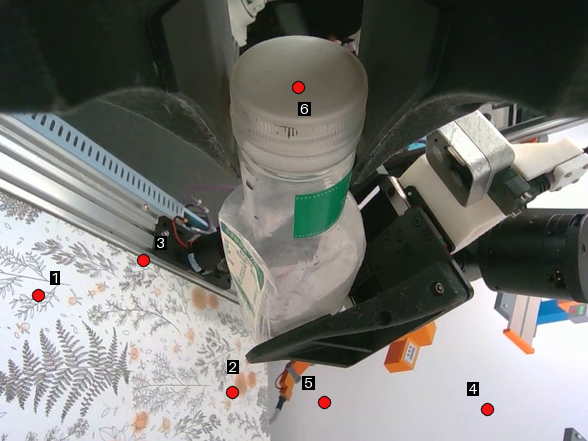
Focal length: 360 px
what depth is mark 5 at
74.5 centimetres
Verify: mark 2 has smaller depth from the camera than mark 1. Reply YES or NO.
NO
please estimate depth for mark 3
52.7 centimetres
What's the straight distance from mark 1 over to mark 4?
69.9 centimetres
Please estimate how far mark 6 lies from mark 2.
63.8 centimetres
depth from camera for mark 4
62.0 centimetres
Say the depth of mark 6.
9.8 centimetres
